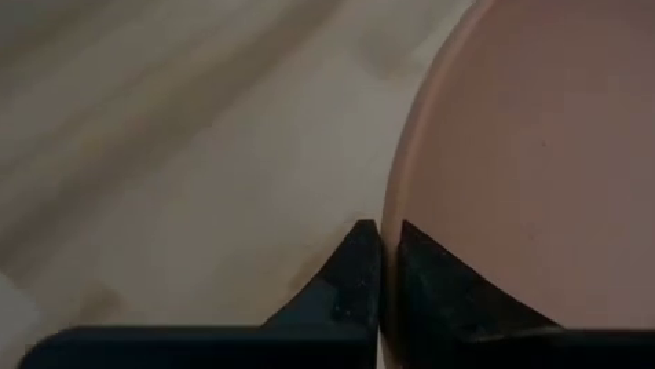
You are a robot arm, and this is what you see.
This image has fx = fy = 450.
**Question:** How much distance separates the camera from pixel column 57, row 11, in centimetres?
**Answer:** Approx. 28.3 centimetres

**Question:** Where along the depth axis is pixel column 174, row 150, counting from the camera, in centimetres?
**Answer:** Approx. 28.7 centimetres

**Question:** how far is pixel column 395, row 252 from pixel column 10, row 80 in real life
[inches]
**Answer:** Approx. 10.7 inches

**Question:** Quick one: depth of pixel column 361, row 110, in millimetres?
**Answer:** Approx. 348 millimetres

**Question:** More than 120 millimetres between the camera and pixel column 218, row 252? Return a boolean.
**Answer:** True

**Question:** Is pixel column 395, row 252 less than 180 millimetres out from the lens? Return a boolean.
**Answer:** True

